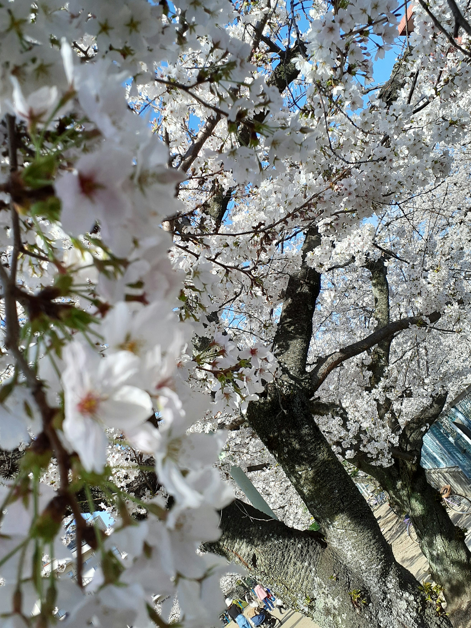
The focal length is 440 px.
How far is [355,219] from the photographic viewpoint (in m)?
3.98

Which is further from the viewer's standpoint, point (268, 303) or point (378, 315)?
point (378, 315)

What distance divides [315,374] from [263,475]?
360 inches

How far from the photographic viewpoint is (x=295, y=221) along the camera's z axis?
3725 mm

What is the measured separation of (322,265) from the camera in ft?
15.6

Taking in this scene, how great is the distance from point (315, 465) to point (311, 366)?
2744mm

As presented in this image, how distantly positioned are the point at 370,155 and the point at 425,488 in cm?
479

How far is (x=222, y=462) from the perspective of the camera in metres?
5.99

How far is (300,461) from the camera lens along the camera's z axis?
3618mm

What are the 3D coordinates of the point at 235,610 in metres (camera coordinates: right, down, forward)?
(-0.01, 8.24, 12.74)

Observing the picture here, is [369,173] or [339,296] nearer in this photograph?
[369,173]

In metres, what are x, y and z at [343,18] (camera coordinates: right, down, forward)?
(0.54, -1.47, 2.15)

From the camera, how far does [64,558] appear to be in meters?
0.63

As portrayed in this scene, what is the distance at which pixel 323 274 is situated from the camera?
23.3ft

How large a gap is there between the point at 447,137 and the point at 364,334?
22.6 feet

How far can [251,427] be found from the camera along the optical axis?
3870mm

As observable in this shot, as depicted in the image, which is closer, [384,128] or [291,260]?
[384,128]

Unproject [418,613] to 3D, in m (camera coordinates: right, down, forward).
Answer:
(1.22, 2.00, 3.09)

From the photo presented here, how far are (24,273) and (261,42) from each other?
3482 mm

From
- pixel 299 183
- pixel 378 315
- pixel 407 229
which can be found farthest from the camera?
pixel 407 229

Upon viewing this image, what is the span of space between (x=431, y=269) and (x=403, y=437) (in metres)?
2.51

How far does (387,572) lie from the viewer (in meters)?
3.30

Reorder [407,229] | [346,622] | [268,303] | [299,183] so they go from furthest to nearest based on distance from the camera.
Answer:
[407,229], [268,303], [299,183], [346,622]
